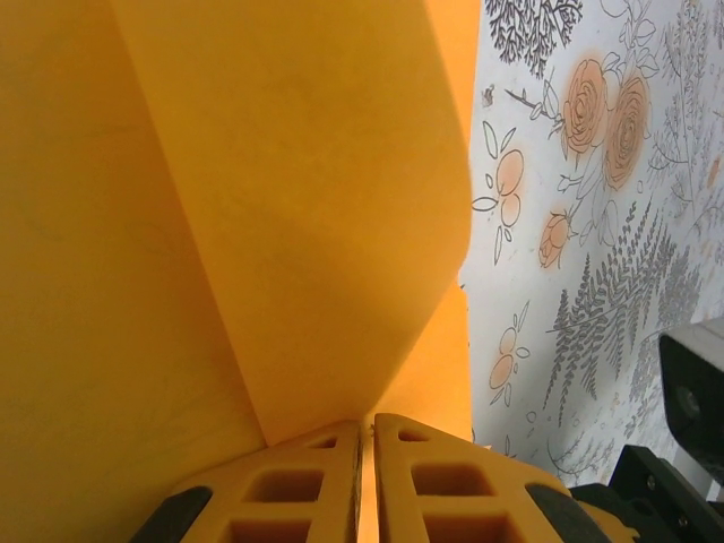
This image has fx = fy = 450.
**how far between the spot at pixel [517, 164] and the spot at pixel [330, 474]
(Unit: centimeters) Just the number.**
8.6

**between the spot at pixel [561, 55] and the spot at pixel [535, 376] which is further from camera**
spot at pixel [535, 376]

**How far does the camera sit from the spot at pixel [517, 164] in centimeters? Just the number.**
11.2

